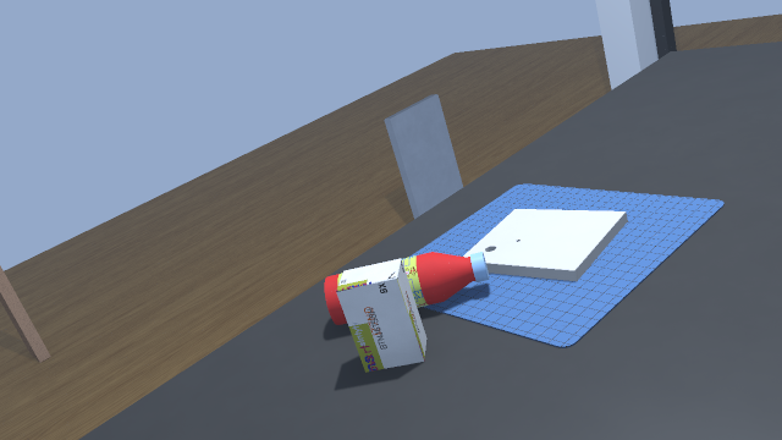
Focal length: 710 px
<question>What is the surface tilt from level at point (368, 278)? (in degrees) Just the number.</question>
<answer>2</answer>
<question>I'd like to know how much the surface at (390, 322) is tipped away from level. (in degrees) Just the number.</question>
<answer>90</answer>
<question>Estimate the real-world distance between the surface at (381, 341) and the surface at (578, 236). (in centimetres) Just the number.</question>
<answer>25.7</answer>
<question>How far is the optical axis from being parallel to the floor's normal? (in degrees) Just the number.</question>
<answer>69</answer>
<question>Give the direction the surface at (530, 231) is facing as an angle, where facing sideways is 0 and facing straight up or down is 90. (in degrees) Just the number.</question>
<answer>90</answer>
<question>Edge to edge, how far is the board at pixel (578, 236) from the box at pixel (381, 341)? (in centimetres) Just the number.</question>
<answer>12.5</answer>
